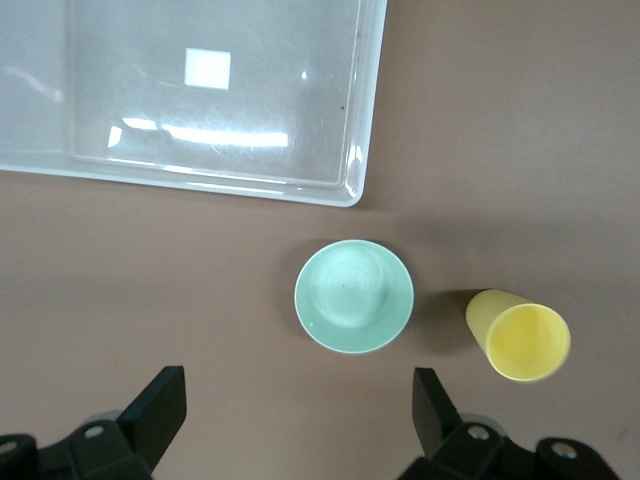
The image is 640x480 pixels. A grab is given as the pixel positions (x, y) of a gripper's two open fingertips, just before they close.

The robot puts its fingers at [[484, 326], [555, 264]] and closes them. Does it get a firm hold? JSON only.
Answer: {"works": false, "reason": "finger_hits_object"}

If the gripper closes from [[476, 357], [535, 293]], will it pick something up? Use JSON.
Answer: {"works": true}

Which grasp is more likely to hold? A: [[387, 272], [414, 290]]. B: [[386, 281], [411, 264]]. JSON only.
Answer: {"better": "B", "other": "off_balance"}

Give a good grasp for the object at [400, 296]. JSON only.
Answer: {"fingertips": [[385, 285], [417, 277]]}

